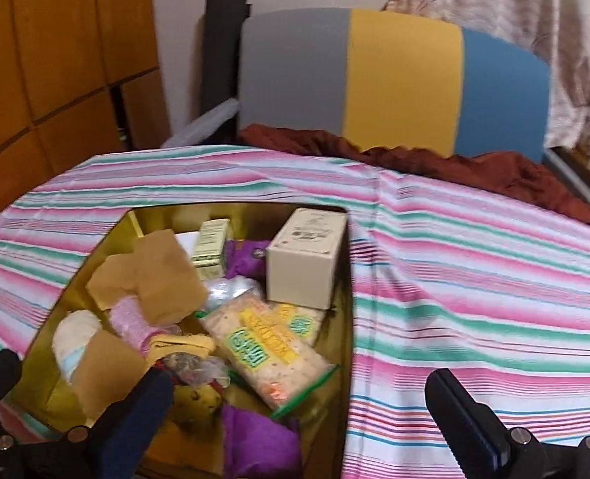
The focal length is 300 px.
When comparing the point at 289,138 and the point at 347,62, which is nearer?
the point at 289,138

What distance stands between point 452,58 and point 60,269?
1143mm

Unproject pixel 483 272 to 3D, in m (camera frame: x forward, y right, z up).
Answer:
(0.314, 0.227, -0.033)

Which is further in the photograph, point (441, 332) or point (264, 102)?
point (264, 102)

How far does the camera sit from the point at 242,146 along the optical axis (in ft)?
1.823

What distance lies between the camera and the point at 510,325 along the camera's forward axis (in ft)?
0.826

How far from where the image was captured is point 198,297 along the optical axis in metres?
0.225

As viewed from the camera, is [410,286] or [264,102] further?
[264,102]

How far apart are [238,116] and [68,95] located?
63.1cm

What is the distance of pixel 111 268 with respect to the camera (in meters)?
0.284

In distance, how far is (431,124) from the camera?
0.882m

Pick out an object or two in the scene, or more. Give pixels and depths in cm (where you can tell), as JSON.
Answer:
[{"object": "gold tin", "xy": [347, 320]}, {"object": "cream box", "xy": [305, 258], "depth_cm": 23.1}, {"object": "brown cloth", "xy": [424, 162], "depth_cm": 49.9}]

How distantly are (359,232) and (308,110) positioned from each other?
2.480 ft

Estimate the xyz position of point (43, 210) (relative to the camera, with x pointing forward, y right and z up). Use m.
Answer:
(0.487, -0.543, 0.086)

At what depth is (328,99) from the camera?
3.051 ft

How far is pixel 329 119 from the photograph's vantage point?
96.3 cm

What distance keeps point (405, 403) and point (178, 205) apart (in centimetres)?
31.9

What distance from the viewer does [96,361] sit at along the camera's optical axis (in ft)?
0.573
